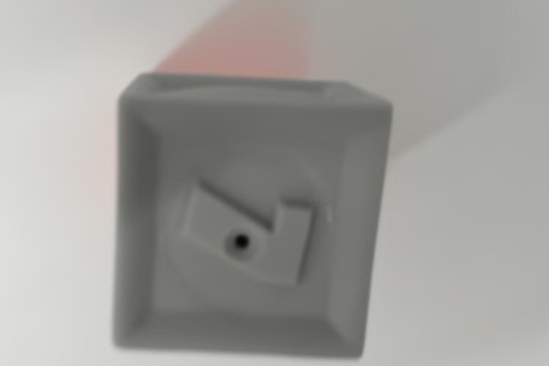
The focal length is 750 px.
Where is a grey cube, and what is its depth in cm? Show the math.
Pixel: (251, 177)
Endpoints: (118, 209), (376, 221)
Apparent size = sqrt((376 - 118)^2 + (221 - 209)^2) = 258 px
Actual size: about 5.3 cm
Depth = focal length * actual size / apparent size = 750 * 5.3 / 258 = 15.4 cm
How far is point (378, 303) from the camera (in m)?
0.271
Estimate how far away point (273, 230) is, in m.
0.155
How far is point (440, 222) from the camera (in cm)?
26.2
